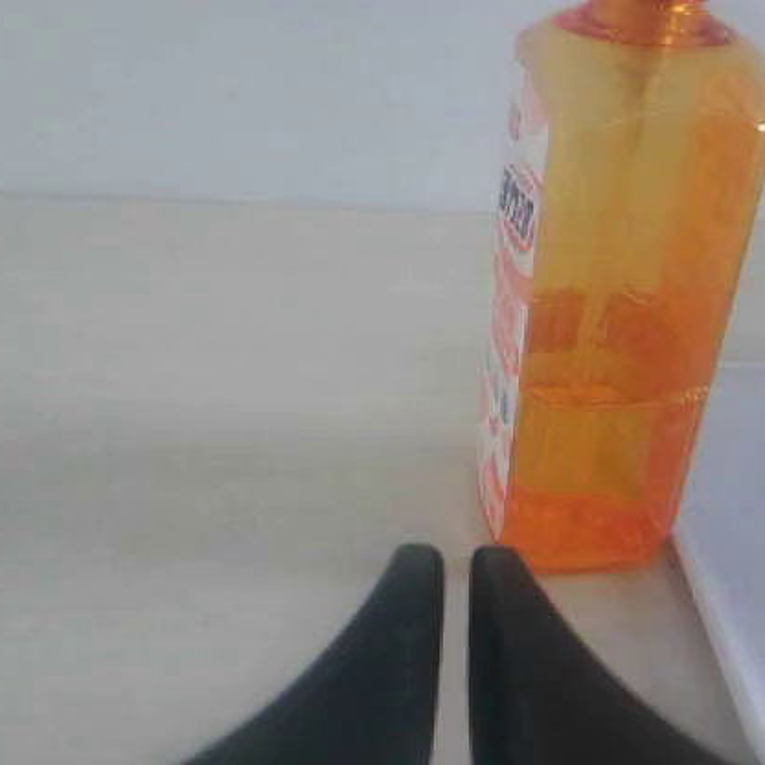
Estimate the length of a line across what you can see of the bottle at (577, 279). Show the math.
Actual size ~ 8.5 cm
Opposite edges: (495, 270), (730, 298)
Apparent size = sqrt((730 - 495)**2 + (298 - 270)**2) = 237 px
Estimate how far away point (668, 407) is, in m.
0.329
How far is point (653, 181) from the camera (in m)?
0.281
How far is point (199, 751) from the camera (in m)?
0.296
